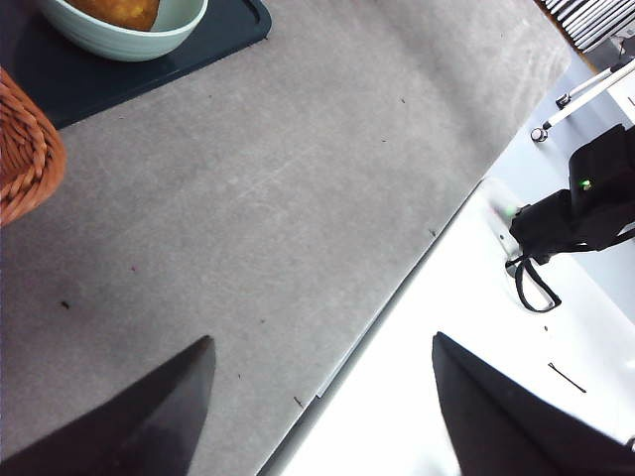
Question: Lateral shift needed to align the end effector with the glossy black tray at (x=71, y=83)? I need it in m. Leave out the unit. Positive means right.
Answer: -0.176

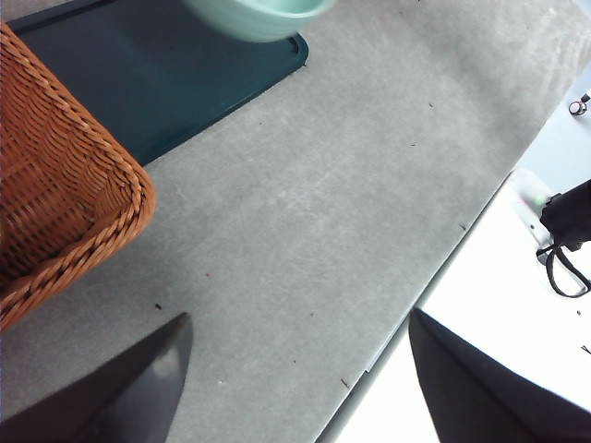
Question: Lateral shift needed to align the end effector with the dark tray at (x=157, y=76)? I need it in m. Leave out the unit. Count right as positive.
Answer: -0.133

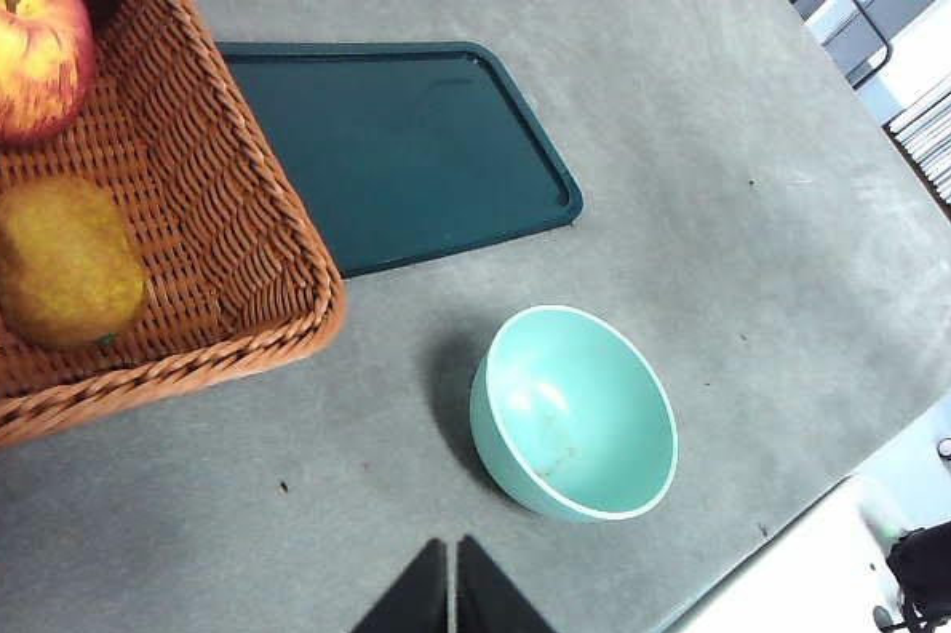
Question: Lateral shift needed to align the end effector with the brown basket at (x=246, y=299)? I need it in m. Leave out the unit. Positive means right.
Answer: -0.099

